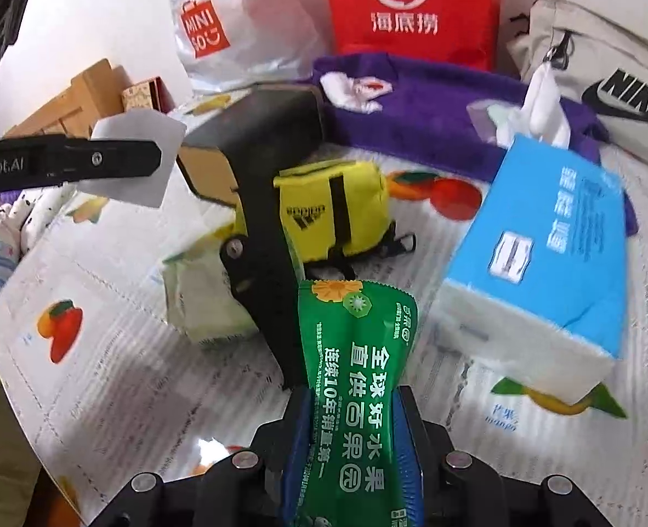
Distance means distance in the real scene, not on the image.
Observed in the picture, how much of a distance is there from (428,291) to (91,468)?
0.246 meters

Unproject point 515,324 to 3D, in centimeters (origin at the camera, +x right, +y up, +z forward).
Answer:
(7.9, -2.3, 12.2)

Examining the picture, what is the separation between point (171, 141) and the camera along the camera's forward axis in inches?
6.20

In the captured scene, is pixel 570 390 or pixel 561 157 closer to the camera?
pixel 570 390

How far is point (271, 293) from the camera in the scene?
0.181 metres

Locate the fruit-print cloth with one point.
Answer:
(646, 457)

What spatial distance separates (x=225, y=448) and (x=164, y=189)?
139mm

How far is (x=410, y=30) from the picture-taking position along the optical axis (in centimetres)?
37.5

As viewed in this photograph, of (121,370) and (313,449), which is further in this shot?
(121,370)

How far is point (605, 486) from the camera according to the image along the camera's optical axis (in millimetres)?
96

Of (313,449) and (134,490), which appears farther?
(313,449)

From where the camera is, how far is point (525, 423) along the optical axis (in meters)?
0.131

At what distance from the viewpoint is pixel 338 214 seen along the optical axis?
0.735 feet

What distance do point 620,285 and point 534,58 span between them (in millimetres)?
380

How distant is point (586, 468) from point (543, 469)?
0.027 meters

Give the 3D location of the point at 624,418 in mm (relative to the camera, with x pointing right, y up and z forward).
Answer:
(166, -79, 116)

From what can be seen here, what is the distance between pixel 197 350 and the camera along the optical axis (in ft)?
0.633

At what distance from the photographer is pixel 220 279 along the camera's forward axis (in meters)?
0.191

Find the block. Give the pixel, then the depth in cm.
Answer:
[166,143], 15.6 cm
